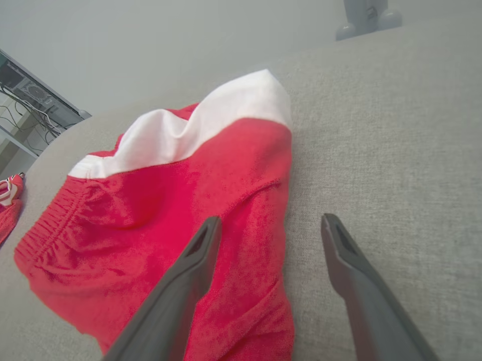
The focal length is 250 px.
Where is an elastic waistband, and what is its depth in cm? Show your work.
Position in the image: (44, 232)
Endpoints: (18, 267), (83, 179)
Size in pixels = sqrt((83 - 18)^2 + (267 - 179)^2) = 109 px
Physical size: about 5.8 cm
Depth = focal length * physical size / size in pixels = 250 * 5.8 / 109 = 13.3 cm
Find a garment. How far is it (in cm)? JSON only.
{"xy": [189, 171], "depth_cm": 13.8}
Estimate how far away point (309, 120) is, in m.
0.19
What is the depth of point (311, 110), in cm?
19.6
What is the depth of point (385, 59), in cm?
19.6
